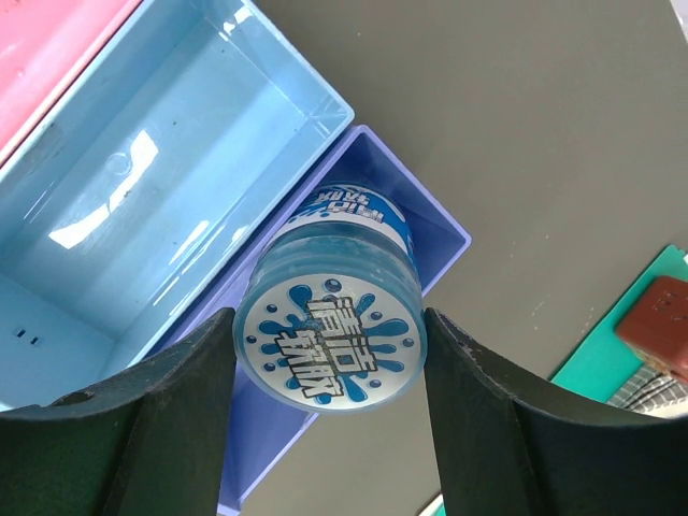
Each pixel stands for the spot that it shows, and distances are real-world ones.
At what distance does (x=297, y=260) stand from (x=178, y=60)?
133mm

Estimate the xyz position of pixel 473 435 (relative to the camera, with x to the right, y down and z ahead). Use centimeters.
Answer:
(2.8, 3.8, 9.1)

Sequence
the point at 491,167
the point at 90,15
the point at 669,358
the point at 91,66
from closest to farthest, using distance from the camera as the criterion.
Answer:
the point at 91,66, the point at 90,15, the point at 491,167, the point at 669,358

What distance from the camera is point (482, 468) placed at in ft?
0.279

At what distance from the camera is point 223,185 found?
0.718 ft

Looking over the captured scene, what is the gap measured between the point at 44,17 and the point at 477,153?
225 mm

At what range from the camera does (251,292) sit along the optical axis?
127 millimetres

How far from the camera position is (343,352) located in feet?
0.438

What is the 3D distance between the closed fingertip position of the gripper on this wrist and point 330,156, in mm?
61

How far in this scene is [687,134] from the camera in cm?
29.0

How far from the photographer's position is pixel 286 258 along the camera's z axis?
0.131 m

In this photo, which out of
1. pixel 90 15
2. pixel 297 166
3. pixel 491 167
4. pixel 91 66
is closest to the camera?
pixel 91 66

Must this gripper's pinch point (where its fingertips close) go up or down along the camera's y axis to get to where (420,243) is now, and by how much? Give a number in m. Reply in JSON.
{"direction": "up", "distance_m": 0.029}

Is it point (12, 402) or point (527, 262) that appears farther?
point (527, 262)

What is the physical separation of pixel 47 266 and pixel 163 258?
55mm

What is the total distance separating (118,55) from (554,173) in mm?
249

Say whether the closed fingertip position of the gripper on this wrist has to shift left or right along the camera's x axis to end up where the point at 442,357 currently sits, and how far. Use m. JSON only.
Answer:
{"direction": "right", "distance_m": 0.031}

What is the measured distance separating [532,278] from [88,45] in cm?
28.7

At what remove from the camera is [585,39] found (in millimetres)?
250

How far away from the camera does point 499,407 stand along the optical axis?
3.01 inches

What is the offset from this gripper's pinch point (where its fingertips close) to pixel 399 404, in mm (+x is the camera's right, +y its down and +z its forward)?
(42, 79, 142)

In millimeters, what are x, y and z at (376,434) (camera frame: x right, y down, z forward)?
(23, 121, 293)

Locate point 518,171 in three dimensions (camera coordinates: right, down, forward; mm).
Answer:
(110, -57, 264)

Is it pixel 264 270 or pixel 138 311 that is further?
pixel 138 311

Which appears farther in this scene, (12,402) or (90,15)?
(90,15)

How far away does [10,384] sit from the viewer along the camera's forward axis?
156mm
